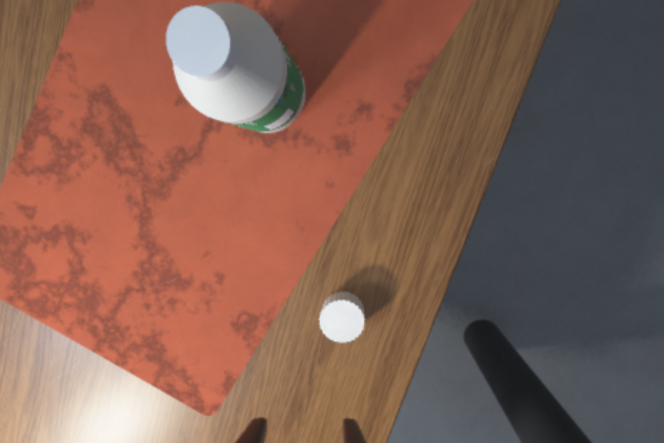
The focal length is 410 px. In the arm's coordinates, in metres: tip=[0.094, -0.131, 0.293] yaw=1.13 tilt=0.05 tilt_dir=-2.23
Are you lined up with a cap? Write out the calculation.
Cap: at (341, 317)
Spot straight below the gripper: (340, 258)
Gap right in the image ≈ 0.003 m
Gap up in the image ≈ -0.045 m
Image right, in the arm's axes = (cos(yaw), sin(yaw)) = (cos(1.13), sin(1.13)) = (0.427, 0.904)
Image up, in the arm's axes = (-sin(yaw), cos(yaw)) = (-0.904, 0.427)
Move = gap right × image right + gap up × image up = 0.003 × (0.427, 0.904) + (-0.045) × (-0.904, 0.427) = (0.042, -0.017) m
New position = tip + move = (0.094, -0.131) + (0.042, -0.017) = (0.136, -0.148) m
Length of the move = √(0.042² + (-0.017)²) = 0.045 m
Lined up (within 0.02 m)? 0.045 ≥ 0.02, so no
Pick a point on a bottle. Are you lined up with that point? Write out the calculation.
Bottle: at (234, 67)
Spot straight below the gripper: (340, 258)
Gap right in the image ≈ -0.049 m
Gap up in the image ≈ 0.127 m
Image right, in the arm's axes = (cos(yaw), sin(yaw)) = (cos(1.13), sin(1.13)) = (0.427, 0.904)
Image up, in the arm's axes = (-sin(yaw), cos(yaw)) = (-0.904, 0.427)
Move = gap right × image right + gap up × image up = -0.049 × (0.427, 0.904) + 0.127 × (-0.904, 0.427) = (-0.136, 0.010) m
New position = tip + move = (0.094, -0.131) + (-0.136, 0.010) = (-0.042, -0.121) m
Length of the move = √((-0.136)² + 0.010²) = 0.136 m
Lined up (within 0.02 m)? 0.136 ≥ 0.02, so no
